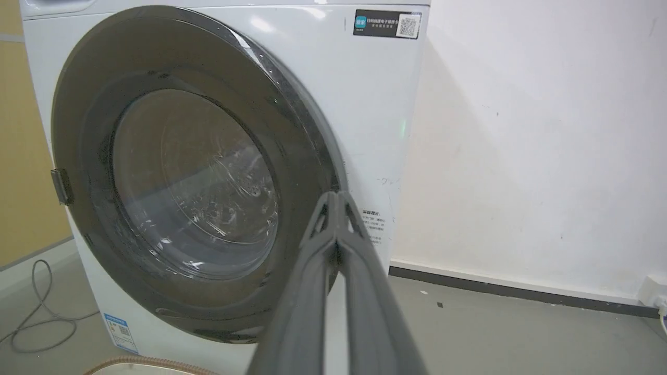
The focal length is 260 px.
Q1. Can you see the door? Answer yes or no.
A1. Yes

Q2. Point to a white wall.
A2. column 520, row 130

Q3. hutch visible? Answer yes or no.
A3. No

